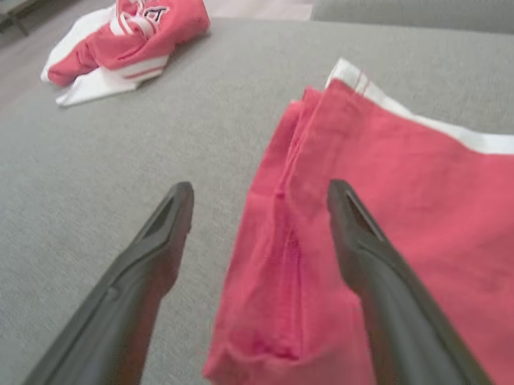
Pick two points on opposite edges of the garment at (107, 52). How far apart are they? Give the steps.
Physical size ≈ 21.4 cm
Opposite edges: (52, 82), (202, 2)
Size in the image = √((202 − 52)² + (82 − 2)²) = 170 px
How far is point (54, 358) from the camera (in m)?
0.057
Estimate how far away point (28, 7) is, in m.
2.080
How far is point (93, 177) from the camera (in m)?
0.280
